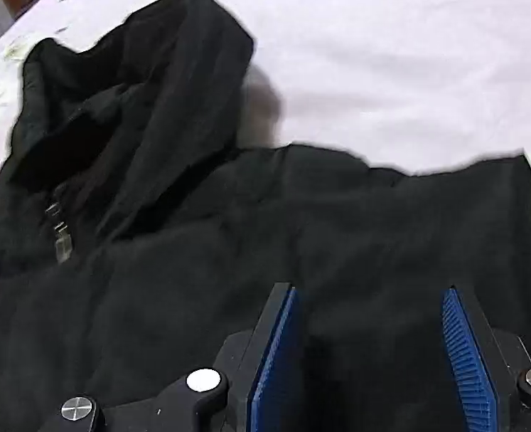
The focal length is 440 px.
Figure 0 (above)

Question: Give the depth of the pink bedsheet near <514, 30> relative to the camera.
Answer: about 0.279m

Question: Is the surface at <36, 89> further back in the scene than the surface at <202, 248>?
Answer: yes

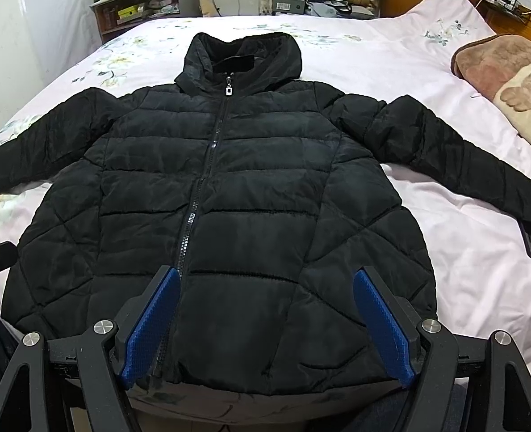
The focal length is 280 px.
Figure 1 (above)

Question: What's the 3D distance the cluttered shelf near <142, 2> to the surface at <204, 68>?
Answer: about 1.701m

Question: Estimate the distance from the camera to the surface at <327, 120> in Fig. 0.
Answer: about 0.292m

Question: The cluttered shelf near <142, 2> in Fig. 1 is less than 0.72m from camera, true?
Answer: no

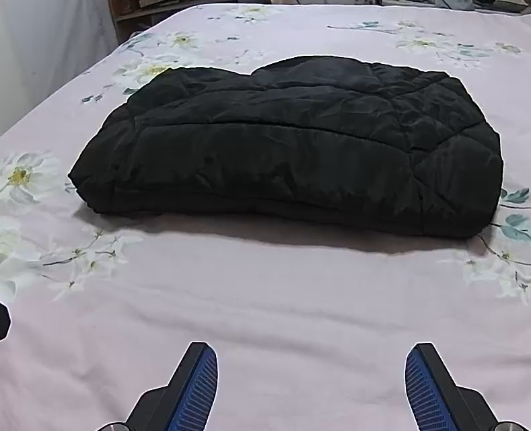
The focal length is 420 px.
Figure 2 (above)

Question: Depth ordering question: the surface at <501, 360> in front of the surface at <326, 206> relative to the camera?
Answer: yes

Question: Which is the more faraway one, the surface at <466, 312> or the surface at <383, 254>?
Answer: the surface at <383, 254>

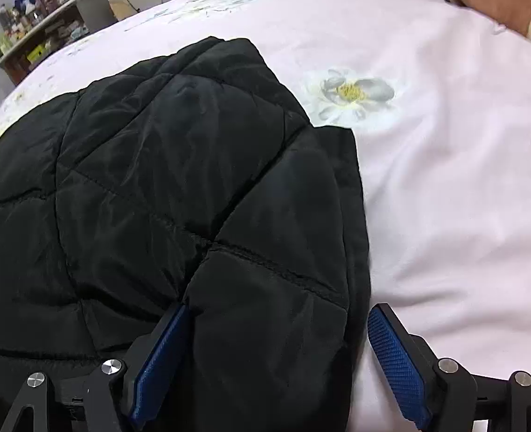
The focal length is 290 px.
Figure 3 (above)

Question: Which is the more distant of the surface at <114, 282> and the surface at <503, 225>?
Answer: the surface at <503, 225>

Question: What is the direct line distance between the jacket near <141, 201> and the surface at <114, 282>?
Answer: about 0.038m

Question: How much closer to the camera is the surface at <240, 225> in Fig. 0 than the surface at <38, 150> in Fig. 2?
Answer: 0.443m

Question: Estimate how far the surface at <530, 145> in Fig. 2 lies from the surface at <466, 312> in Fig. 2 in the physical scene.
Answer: about 0.328m

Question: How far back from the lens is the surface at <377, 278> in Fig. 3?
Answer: about 0.136m

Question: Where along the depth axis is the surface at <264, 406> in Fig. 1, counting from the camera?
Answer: about 0.235m

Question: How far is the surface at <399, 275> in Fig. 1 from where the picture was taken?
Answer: about 0.229m

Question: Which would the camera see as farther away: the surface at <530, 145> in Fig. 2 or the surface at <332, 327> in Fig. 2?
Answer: the surface at <530, 145> in Fig. 2

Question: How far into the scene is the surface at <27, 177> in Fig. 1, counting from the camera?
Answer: about 0.335m

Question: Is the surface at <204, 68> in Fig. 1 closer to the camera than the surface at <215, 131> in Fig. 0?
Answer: no

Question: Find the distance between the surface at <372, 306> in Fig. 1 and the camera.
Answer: about 0.094m

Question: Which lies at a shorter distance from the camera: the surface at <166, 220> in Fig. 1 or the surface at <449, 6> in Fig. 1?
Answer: the surface at <166, 220> in Fig. 1

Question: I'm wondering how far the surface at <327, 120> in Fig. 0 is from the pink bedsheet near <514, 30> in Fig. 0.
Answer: about 0.169m

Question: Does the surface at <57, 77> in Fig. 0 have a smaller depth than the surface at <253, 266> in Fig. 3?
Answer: no

